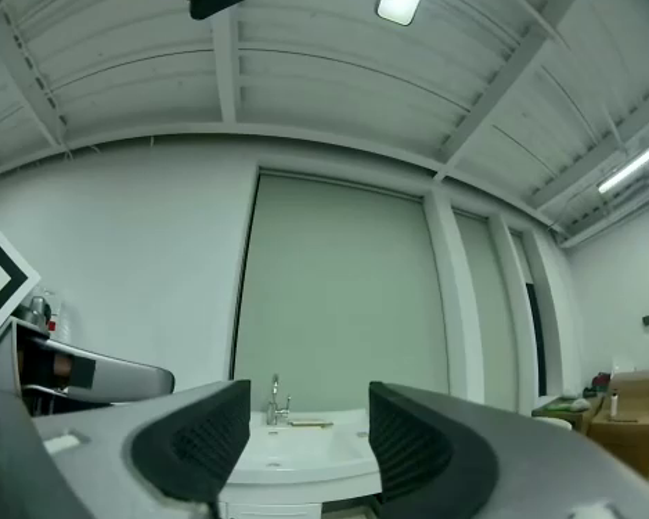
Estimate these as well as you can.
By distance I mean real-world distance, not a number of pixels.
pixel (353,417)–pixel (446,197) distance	195.7 cm
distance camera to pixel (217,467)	5.3 cm
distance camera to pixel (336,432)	78.8 cm
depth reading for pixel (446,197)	185.5 cm
